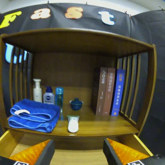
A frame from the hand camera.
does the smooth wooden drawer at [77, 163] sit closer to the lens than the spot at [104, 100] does Yep.
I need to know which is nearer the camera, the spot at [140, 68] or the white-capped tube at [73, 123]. The white-capped tube at [73, 123].
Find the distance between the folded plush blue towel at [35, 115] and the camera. 32 cm.
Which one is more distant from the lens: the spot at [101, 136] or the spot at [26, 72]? The spot at [26, 72].
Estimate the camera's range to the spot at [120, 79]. 47 cm.
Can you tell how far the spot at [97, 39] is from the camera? 34 cm.
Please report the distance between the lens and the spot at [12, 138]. 27 cm.
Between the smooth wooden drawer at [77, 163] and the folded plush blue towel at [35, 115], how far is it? 25 cm.
